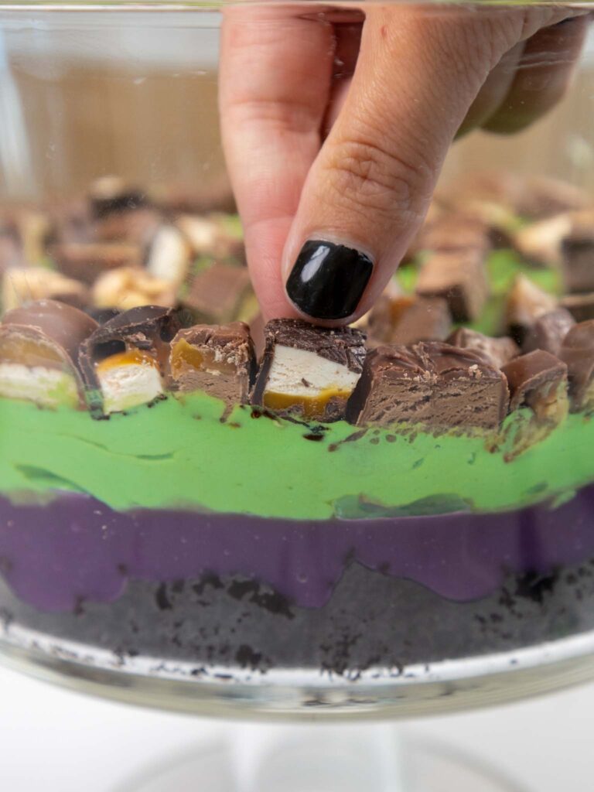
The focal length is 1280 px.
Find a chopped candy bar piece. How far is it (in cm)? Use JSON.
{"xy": [308, 369], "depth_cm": 18.7}
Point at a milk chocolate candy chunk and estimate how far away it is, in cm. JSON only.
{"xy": [428, 387], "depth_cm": 18.8}
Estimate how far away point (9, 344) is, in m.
0.197
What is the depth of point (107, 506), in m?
0.205
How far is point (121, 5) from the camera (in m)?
0.180
